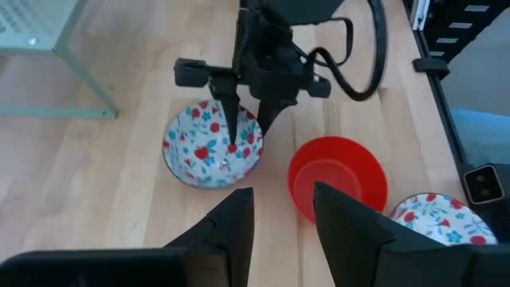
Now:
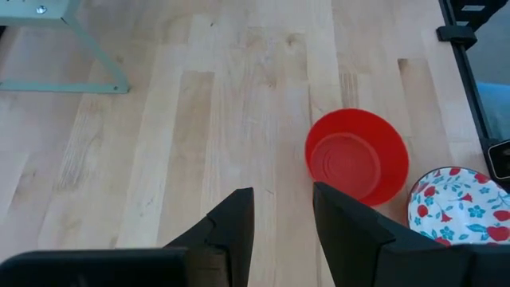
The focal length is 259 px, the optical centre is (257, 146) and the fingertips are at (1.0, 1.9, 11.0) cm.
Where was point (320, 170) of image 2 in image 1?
[303, 195]
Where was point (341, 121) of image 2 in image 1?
[324, 148]
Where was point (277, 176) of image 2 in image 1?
[261, 202]
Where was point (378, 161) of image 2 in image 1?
[359, 186]
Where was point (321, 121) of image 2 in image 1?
[304, 147]
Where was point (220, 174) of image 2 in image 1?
[204, 201]
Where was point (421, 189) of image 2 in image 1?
[400, 214]
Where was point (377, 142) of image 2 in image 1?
[358, 168]
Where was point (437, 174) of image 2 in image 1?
[415, 200]
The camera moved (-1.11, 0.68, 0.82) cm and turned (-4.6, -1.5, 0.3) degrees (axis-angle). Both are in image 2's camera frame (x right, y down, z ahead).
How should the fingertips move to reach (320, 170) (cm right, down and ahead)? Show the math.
In image 1: (303, 195)
Lens distortion: small
With the camera's turn undone = (303, 195) rotated by (4.6, 1.5, -0.3) degrees = (310, 174)
Disparity in x = 310 - 320 = -10 px
Pixels from centre = 310 - 257 = 53 px
Depth = (focal length · move right - pixels from centre · move ahead) / disparity = (259 · (-1.11) - 53 · 0.82) / (-10) = (-287.49 - 43.46) / (-10) = -330.95 / (-10) = 33.1 cm
Right of the camera ≈ 8.1 cm
Down from the camera ≈ 3.2 cm
From the fingertips = (right, down, depth) - fingertips = (8.1, 3.2, 33.1) - (1.0, 1.9, 11.0) = (7.1, 1.3, 22.1) cm
Between the fingers? no
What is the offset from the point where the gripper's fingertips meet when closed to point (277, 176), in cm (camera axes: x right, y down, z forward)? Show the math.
In image 1: (261, 202)
Lens distortion: small
With the camera's turn undone = (261, 202) rotated by (4.6, 1.5, -0.3) degrees = (268, 181)
Disparity in x = 268 - 277 = -9 px, too small to triangulate
Depth by eye ≈ 32.9 cm
Right of the camera = (x - centre x) · depth / focal length = (277 - 257) · 32.9 / 259 = 2.5 cm
Down from the camera = (y - centre y) · depth / focal length = (176 - 146) · 32.9 / 259 = 3.8 cm
From the fingertips = (right, down, depth) - fingertips = (2.5, 3.8, 32.9) - (1.0, 1.9, 11.0) = (1.5, 1.9, 21.9) cm
Between the fingers? no
